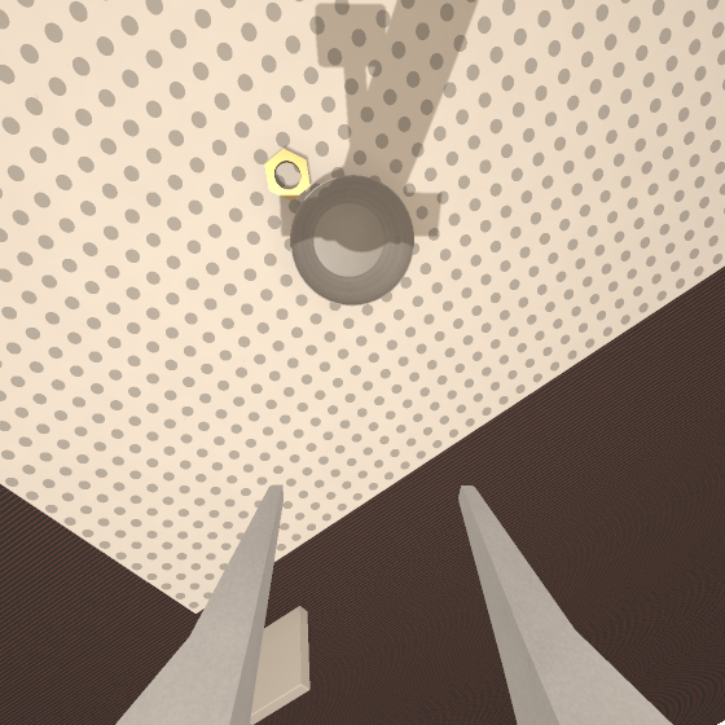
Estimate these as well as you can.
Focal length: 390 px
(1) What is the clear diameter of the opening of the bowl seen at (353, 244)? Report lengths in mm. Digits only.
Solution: 119
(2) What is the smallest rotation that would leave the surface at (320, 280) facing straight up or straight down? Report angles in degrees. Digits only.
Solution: 54
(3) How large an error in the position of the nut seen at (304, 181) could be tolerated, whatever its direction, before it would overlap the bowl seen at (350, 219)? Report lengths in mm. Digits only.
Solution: 11
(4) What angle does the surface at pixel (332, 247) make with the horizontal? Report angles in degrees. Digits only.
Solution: 0
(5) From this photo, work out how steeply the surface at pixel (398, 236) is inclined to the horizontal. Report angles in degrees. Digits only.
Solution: 53
